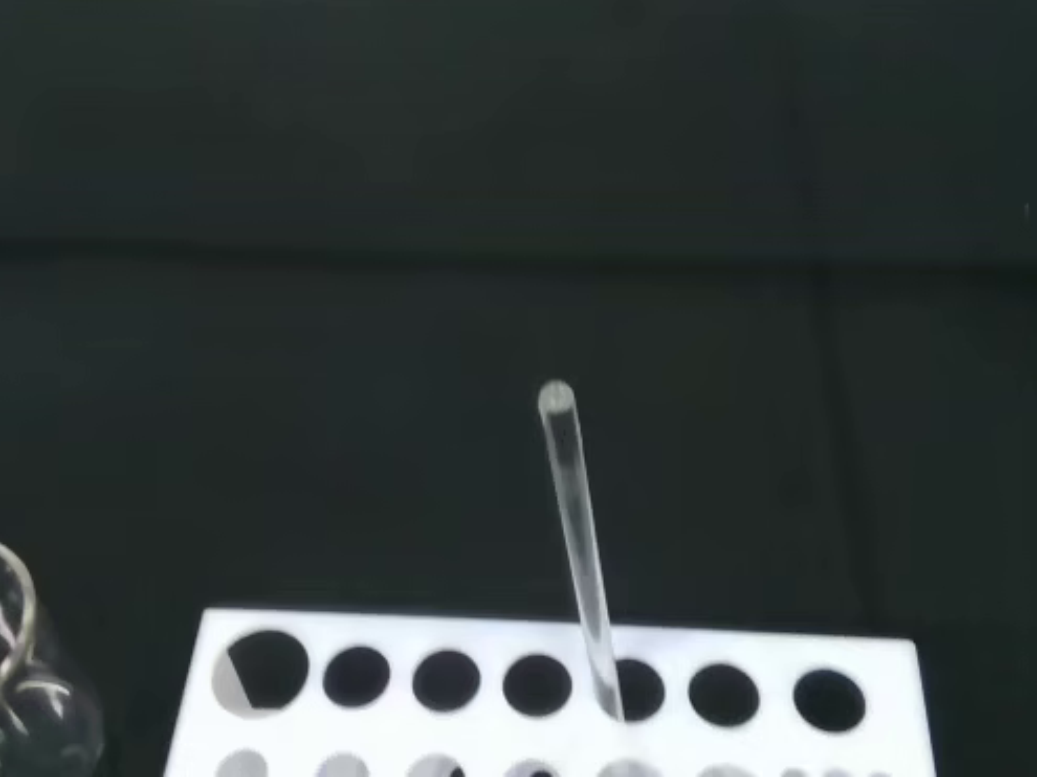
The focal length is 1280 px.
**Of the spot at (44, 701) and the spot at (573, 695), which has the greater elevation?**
The spot at (573, 695).

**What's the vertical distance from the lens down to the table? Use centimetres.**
46.9 cm.

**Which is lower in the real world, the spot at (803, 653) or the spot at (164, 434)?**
The spot at (164, 434).

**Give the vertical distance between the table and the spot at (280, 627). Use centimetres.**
8.5 cm.

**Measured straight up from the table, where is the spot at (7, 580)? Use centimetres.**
8.4 cm.

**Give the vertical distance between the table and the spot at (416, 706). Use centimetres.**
8.7 cm.

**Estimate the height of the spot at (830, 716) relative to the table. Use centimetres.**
7.8 cm.

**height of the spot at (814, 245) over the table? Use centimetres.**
0.0 cm.

